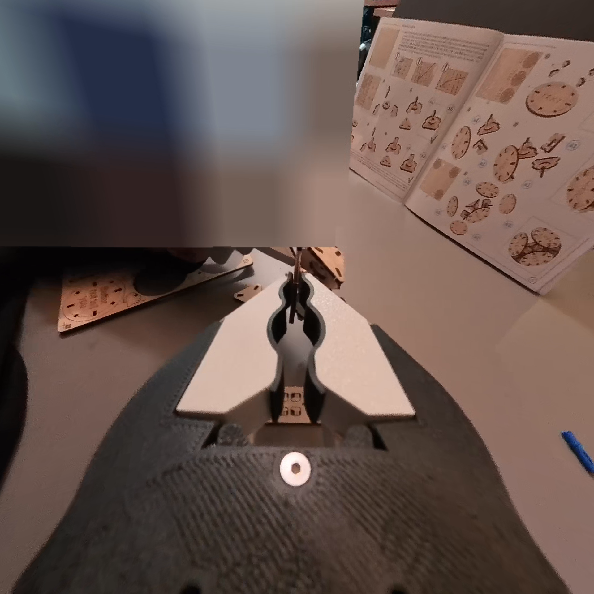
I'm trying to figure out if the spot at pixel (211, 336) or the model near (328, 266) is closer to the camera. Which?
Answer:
the spot at pixel (211, 336)
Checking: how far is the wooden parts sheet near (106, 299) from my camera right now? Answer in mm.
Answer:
238 mm
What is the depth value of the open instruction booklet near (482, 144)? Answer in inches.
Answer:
10.2 in
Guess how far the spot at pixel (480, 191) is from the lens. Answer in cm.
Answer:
26.5 cm
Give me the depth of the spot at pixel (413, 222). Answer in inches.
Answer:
12.6 in
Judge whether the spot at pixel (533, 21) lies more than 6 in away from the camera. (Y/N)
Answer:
Y
